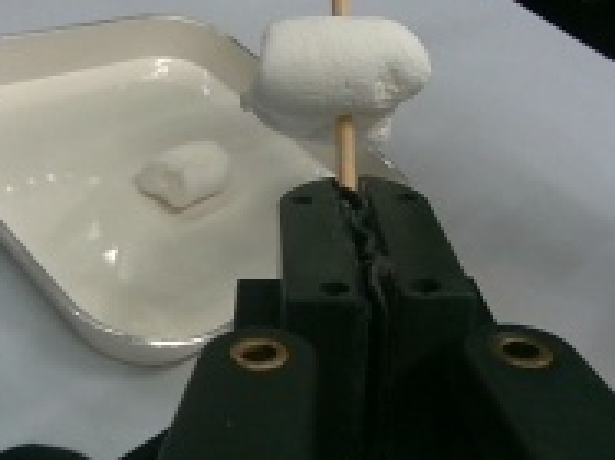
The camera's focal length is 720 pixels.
> What's the straight distance from pixel (x=406, y=428) over to pixel (x=241, y=363)? Give it in inches.
0.9
> What's the straight distance from pixel (x=116, y=422) over to pixel (x=208, y=34)? Give it in inches.
7.7
> What's the straight distance from pixel (x=133, y=399) over to pixel (x=350, y=231)? Give it in inches.
4.6
> depth from camera for pixel (x=116, y=422)
Give it in inches.
7.4
> what is distance of pixel (x=350, y=231) to the camera
Give it in inches.
4.0
> Camera distance of pixel (x=406, y=428)? Give it in inches.
3.3
